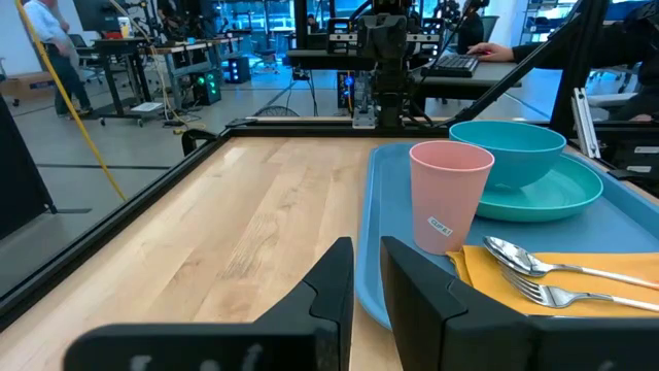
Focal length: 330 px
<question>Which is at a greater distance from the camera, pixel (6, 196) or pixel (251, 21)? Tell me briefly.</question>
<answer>That would be pixel (251, 21).</answer>
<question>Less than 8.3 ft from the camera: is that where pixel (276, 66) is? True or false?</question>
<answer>false</answer>
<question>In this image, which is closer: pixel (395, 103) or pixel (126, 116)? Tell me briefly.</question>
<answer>Going with pixel (395, 103).</answer>
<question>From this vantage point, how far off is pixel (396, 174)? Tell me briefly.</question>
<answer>Looks like 1.8 ft.</answer>
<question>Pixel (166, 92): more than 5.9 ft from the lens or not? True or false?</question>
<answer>true</answer>
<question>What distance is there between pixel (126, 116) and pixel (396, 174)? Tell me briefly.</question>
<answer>I get 13.4 ft.</answer>
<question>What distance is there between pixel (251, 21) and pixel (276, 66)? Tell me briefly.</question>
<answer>I'd say 2.2 ft.</answer>
